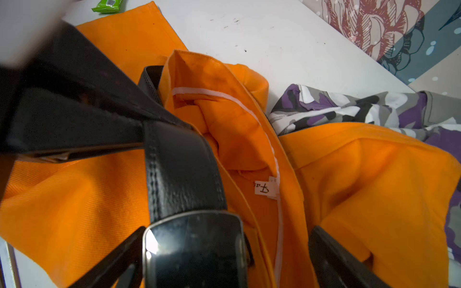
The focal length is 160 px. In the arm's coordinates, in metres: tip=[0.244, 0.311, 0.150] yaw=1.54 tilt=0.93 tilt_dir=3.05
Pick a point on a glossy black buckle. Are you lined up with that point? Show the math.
Glossy black buckle: at (194, 252)
Going straight down, the gripper lands at: (230, 234)
Gap right in the picture ~ -0.016 m
Gap up in the picture ~ -0.005 m
Picture right, in the arm's axes = (cos(yaw), sin(yaw)) = (cos(1.54), sin(1.54)) = (0.031, 1.000)
Picture up, in the arm's axes = (-sin(yaw), cos(yaw)) = (-1.000, 0.031)
Move = gap right * picture right + gap up * picture up = -0.016 * (0.031, 1.000) + (-0.005) * (-1.000, 0.031) = (0.005, -0.016) m
Target = tip + move = (0.244, 0.311) + (0.005, -0.016) = (0.249, 0.295) m
Length of the move = sqrt(0.005**2 + (-0.016)**2) = 0.017 m
Lined up (within 0.02 m)? 0.017 < 0.02, so yes
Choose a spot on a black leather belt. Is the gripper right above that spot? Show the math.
Black leather belt: at (184, 172)
Going straight down, the gripper lands at: (230, 234)
Gap right in the picture ~ -0.024 m
Gap up in the picture ~ 0.024 m
Picture right, in the arm's axes = (cos(yaw), sin(yaw)) = (cos(1.54), sin(1.54)) = (0.031, 1.000)
Picture up, in the arm's axes = (-sin(yaw), cos(yaw)) = (-1.000, 0.031)
Move = gap right * picture right + gap up * picture up = -0.024 * (0.031, 1.000) + 0.024 * (-1.000, 0.031) = (-0.025, -0.023) m
Target = tip + move = (0.244, 0.311) + (-0.025, -0.023) = (0.219, 0.288) m
Length of the move = sqrt((-0.025)**2 + (-0.023)**2) = 0.034 m
Lined up (within 0.02 m)? 0.034 >= 0.02, so no
